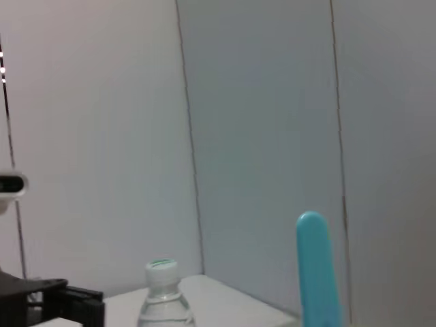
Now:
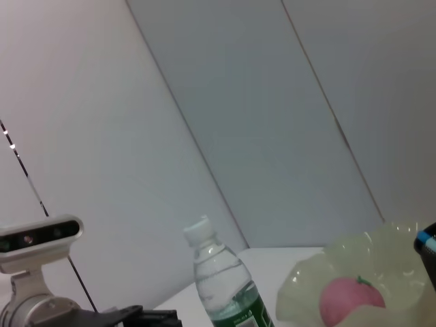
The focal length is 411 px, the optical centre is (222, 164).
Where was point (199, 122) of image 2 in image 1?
[203, 133]
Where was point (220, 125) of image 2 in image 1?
[224, 144]
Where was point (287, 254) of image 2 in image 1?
[242, 300]
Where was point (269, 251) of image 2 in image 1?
[224, 288]
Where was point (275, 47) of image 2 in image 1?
[310, 95]
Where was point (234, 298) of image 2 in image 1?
out of view
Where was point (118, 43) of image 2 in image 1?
[152, 22]
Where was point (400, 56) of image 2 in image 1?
out of view
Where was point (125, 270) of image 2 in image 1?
[73, 254]
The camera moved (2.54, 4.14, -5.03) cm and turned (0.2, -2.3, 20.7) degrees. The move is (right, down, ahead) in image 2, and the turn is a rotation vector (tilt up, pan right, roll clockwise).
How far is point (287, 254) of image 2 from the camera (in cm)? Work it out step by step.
Same point in image 1: (242, 300)
Lens distortion: small
With the camera's turn undone = (242, 300) rotated by (-0.2, 2.3, -20.7) degrees = (306, 283)
Disparity in y = 283 − 254 = 29 px
Pixels from centre = 283 − 164 = 119 px
Depth = (focal length × move down − pixels from centre × move ahead) ÷ disparity = (411 × 4.14 − 119 × (-5.03)) ÷ 29 = (1701.54 − (-598.57)) ÷ 29 = 2300.11 ÷ 29 = 79.3 cm
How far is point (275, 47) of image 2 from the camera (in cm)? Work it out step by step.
Same point in image 1: (310, 95)
Lens distortion: small
With the camera's turn undone = (310, 95) rotated by (-0.2, 2.3, -20.7) degrees = (297, 66)
Disparity in x = 297 − 275 = 22 px
Pixels from centre = 297 − 222 = 75 px
Depth = (focal length × move right − pixels from centre × move ahead) ÷ disparity = (411 × 2.54 − 75 × (-5.03)) ÷ 22 = (1043.94 − (-377.25)) ÷ 22 = 1421.19 ÷ 22 = 64.6 cm
